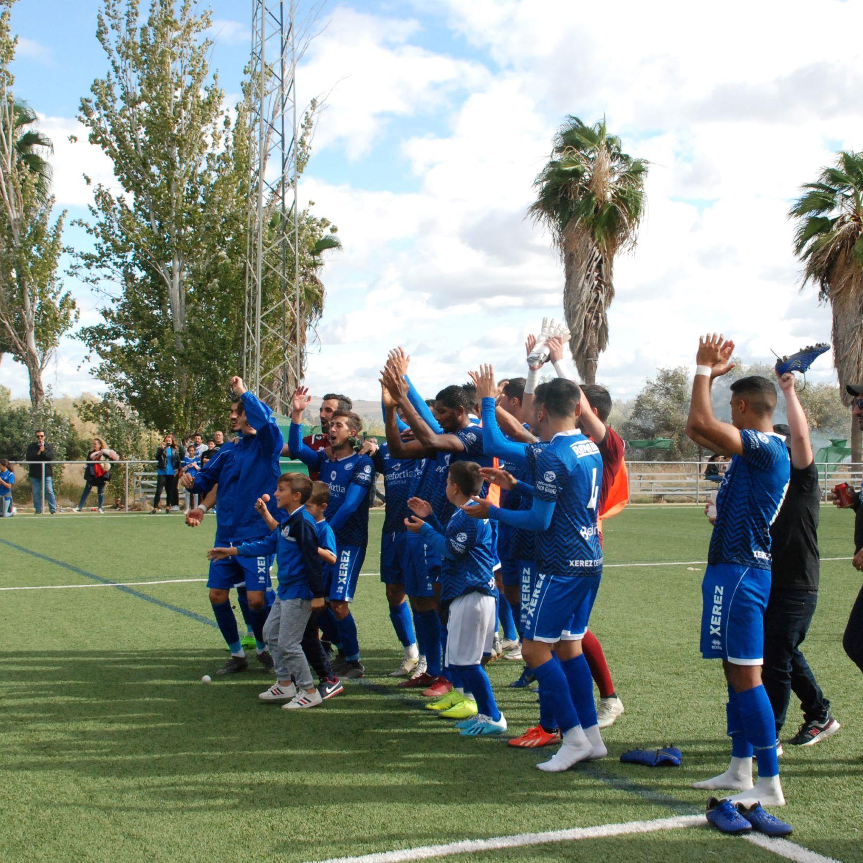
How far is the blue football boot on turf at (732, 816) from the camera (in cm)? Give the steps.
Opposite edges: (710, 797), (751, 831)
Physical size ≈ 21.5 cm
Size in the image = √((751 − 710)² + (831 − 797)²) = 53 px
Focal length ≈ 940 px
Distance = focal length × physical size ÷ size in the image = 940 × 21.5 ÷ 53 = 381.3 cm
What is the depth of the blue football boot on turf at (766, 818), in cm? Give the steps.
Opposite edges: (736, 803), (784, 837)
Physical size ≈ 23.6 cm
Size in the image = √((784 − 736)² + (837 − 803)²) = 59 px
Distance = focal length × physical size ÷ size in the image = 940 × 23.6 ÷ 59 = 376.0 cm
